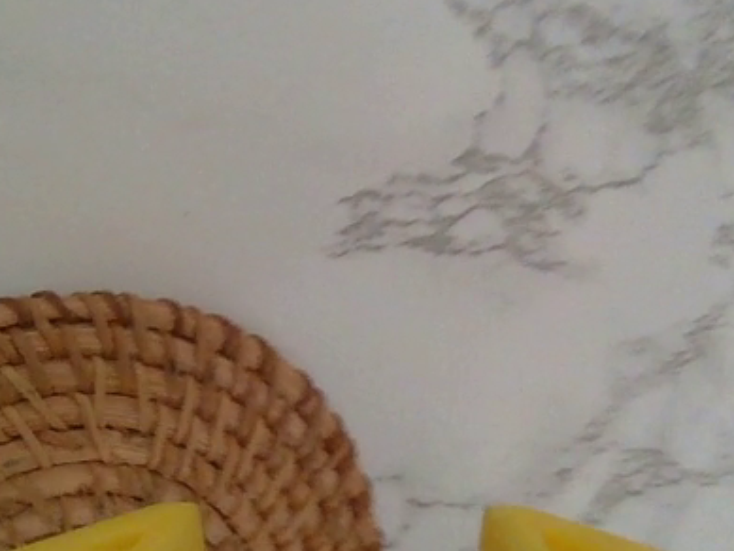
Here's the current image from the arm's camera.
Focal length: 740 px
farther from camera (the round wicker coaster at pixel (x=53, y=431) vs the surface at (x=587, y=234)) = surface at (x=587, y=234)
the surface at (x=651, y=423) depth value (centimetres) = 18.4
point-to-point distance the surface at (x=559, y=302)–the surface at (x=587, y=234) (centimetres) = 1.8
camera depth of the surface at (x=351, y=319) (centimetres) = 13.5
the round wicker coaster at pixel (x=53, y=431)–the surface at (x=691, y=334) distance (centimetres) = 15.7
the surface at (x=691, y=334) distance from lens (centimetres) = 19.3
